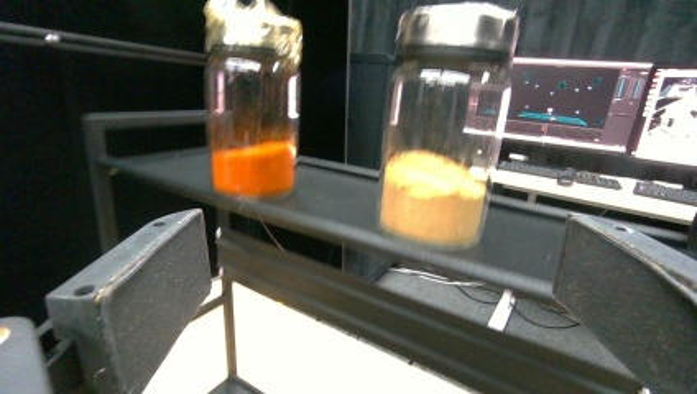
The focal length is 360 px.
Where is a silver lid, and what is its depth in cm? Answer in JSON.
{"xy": [462, 25], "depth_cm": 14.0}
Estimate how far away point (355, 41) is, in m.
2.313
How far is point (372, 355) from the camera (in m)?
0.495
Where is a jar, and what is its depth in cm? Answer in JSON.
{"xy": [255, 36], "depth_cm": 19.1}
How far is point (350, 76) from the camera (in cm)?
157.4
